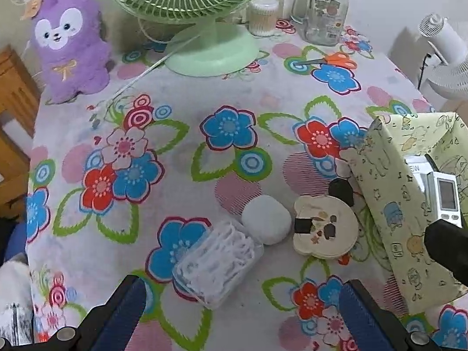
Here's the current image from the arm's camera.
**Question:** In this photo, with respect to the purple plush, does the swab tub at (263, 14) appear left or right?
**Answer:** right

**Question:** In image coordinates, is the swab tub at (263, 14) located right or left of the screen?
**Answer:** left

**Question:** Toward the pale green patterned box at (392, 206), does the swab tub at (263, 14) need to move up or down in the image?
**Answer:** down

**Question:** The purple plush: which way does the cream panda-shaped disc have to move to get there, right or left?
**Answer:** left

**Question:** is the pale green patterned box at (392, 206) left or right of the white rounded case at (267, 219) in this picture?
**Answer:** right

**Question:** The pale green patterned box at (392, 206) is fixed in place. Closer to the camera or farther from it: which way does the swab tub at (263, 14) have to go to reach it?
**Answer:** closer

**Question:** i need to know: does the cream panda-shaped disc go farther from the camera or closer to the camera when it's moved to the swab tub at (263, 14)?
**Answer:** farther

